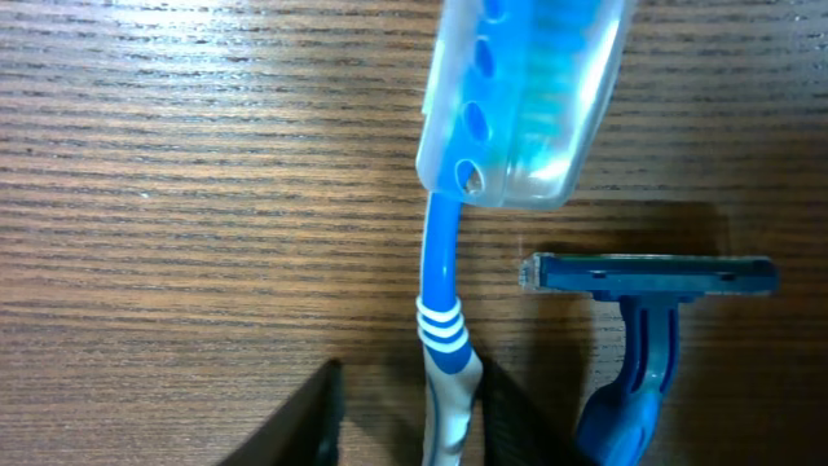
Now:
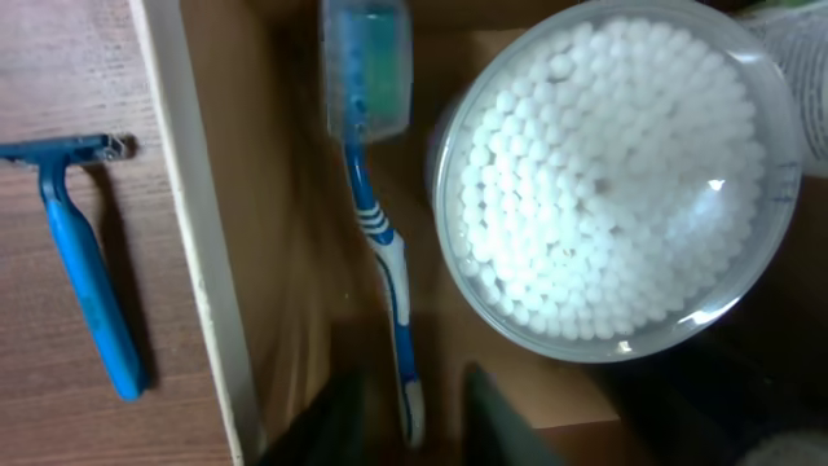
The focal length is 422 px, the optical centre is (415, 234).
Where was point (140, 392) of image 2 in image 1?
out of view
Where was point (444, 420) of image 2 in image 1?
out of view
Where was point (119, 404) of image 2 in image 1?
out of view
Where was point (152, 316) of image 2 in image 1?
out of view
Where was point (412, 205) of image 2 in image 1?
out of view
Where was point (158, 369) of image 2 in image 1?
out of view
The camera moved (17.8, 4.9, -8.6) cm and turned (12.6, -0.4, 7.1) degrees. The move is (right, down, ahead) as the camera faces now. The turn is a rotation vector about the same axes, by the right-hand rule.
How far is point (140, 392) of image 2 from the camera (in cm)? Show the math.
In image 1: out of view, so can't triangulate
Estimated depth ≈ 18.6 cm
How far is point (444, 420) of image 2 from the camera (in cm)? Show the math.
In image 1: out of view, so can't triangulate
Estimated depth ≈ 19.9 cm
